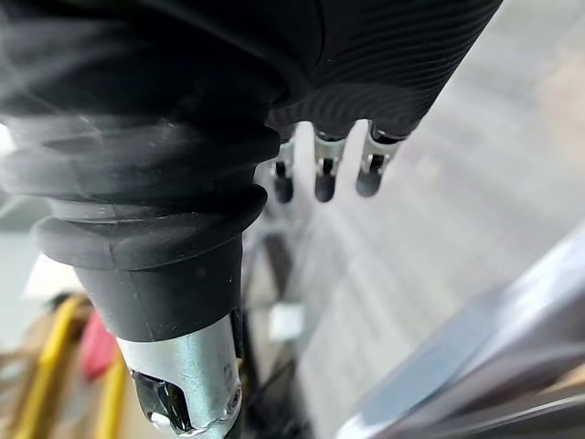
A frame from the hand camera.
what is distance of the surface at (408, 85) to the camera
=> About 87 millimeters.
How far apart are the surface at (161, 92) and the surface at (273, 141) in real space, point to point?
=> About 29 millimeters.
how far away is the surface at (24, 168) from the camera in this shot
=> About 48 millimeters.
